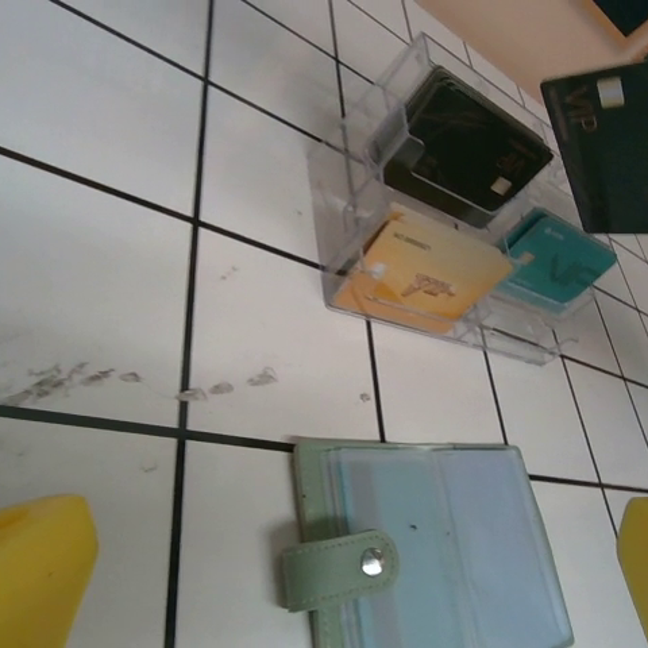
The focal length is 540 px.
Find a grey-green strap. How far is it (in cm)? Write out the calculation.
Location: (339, 570)
Edge pixels: (286, 581), (398, 559)
Size in the image = √((398 - 286)² + (581 - 559)²) = 114 px
Real size ≈ 4.2 cm
Distance from the camera = focal length × real size / size in the image = 540 × 4.2 / 114 = 19.9 cm
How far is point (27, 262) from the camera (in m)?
0.19
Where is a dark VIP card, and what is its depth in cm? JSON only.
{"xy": [624, 120], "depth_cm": 20.8}
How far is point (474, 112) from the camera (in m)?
0.26
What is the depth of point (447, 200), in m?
0.29
